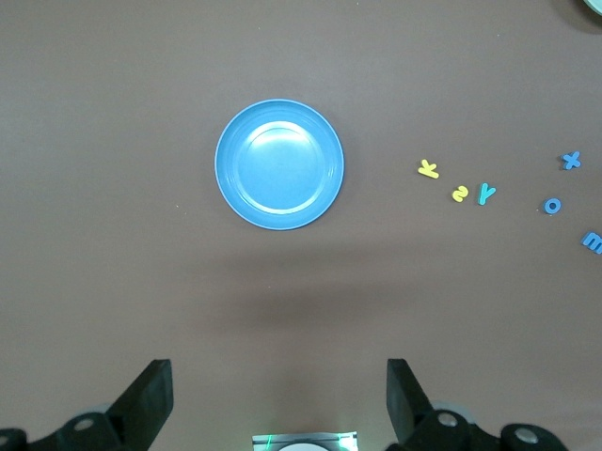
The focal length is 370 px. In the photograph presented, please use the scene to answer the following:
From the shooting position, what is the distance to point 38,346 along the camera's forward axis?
0.645 meters

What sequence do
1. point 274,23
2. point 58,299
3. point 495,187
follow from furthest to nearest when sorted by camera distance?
point 58,299
point 495,187
point 274,23

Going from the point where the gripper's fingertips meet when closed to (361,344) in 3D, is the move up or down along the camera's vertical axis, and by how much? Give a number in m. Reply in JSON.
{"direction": "down", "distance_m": 0.138}

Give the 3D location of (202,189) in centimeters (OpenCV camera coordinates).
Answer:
(-16.4, -6.5, 58.9)

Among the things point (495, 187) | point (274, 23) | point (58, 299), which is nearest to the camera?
point (274, 23)

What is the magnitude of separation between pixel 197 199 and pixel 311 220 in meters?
0.190

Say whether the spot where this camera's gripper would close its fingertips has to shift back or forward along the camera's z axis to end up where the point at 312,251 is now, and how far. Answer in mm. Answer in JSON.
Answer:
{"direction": "forward", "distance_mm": 441}

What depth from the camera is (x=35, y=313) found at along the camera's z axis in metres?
0.634

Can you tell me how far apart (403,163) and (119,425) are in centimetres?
53.8

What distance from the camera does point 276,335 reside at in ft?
2.079

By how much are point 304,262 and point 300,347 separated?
0.153 m

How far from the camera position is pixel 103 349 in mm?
644

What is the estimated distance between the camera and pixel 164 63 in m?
0.554

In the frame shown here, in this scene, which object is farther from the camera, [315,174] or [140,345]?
[140,345]

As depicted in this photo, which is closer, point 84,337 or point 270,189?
point 270,189

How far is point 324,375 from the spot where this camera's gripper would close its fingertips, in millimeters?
523

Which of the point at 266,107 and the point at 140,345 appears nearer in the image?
the point at 266,107

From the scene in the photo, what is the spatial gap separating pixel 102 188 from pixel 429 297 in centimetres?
57.3

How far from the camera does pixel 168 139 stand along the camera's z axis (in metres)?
0.575

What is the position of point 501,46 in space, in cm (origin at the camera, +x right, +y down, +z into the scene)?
(29.7, -27.5, 54.2)

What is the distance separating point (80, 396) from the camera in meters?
0.662

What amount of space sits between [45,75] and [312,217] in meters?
0.469

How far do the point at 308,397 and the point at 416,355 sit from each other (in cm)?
20.6

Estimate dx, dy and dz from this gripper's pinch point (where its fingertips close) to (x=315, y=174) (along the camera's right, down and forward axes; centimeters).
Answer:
(2.9, -14.9, 41.0)

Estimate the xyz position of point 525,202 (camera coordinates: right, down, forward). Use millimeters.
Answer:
(358, -44, 584)

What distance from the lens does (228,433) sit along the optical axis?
2.205 ft

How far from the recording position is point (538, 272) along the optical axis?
606mm
